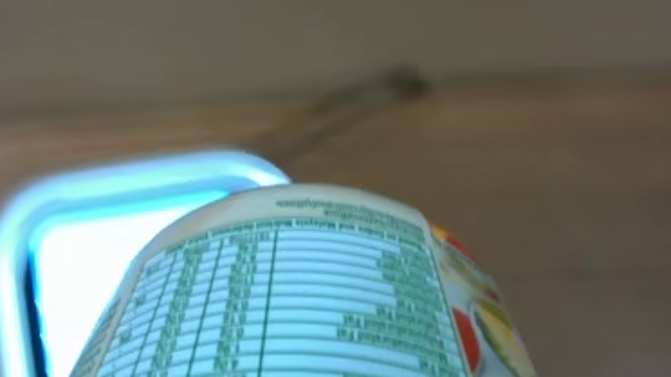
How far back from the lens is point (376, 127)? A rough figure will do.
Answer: Somewhere near 11 inches.
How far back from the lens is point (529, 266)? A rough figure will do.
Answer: Somewhere near 10 inches.
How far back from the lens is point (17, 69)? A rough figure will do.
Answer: Somewhere near 9 inches.
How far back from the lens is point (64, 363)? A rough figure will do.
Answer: Somewhere near 6 inches.
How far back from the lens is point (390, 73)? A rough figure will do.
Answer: Somewhere near 11 inches.
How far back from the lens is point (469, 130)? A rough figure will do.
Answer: Somewhere near 11 inches.
